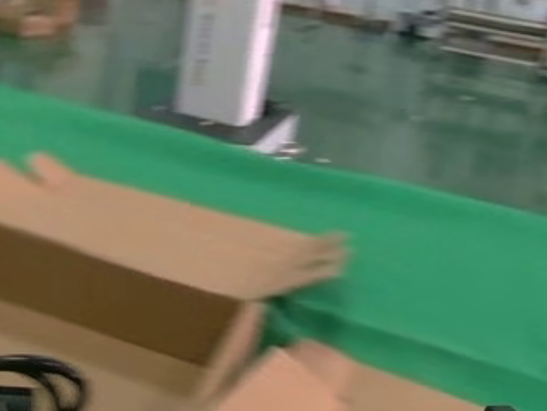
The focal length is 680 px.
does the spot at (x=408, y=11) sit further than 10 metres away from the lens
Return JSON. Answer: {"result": false}
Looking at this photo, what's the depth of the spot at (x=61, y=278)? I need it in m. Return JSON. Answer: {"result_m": 0.42}
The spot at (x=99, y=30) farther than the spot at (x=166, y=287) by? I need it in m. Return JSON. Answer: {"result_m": 4.84}
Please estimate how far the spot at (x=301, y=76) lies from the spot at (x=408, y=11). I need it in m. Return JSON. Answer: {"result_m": 2.23}
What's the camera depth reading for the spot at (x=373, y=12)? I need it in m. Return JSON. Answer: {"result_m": 6.59}
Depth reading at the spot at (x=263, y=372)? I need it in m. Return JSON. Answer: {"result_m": 0.34}
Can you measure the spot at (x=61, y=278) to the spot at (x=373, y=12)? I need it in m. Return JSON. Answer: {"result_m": 6.55}
